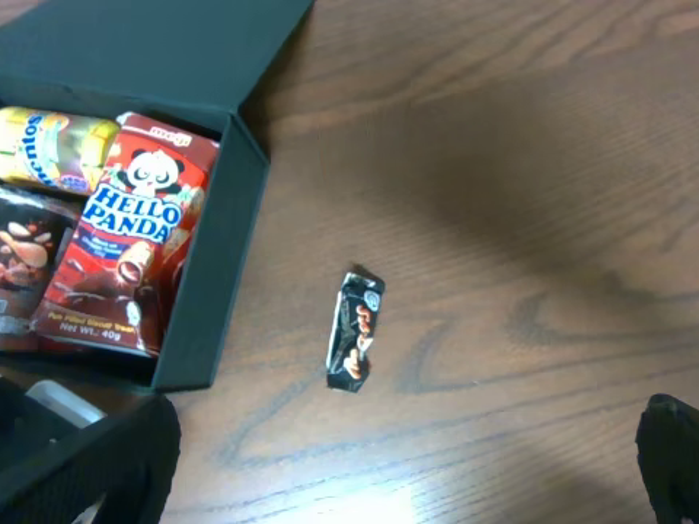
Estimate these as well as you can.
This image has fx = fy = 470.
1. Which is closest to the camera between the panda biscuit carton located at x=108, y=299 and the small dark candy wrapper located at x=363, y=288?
The panda biscuit carton.
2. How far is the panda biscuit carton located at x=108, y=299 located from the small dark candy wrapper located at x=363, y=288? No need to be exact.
Approximately 16 cm.
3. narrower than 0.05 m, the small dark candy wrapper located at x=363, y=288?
Yes.
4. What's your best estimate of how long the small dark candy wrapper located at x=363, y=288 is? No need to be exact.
Approximately 8 cm.
